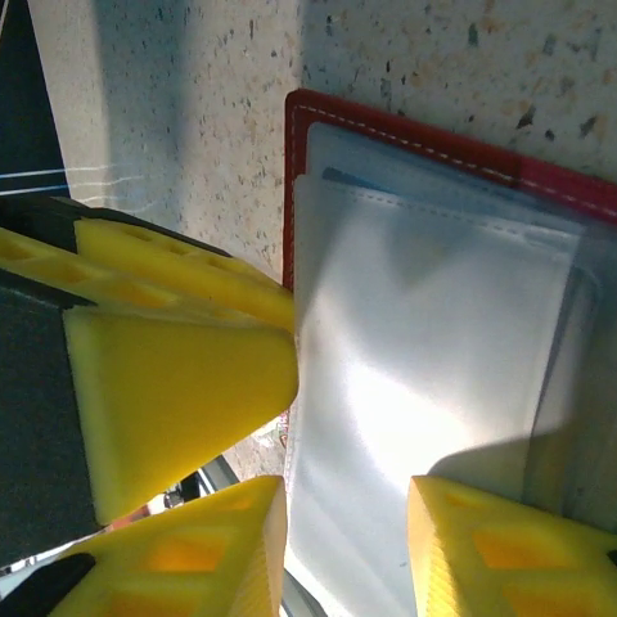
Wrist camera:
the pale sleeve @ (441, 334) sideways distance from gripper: Right by 1.5 cm
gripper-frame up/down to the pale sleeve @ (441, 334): Up by 3.3 cm
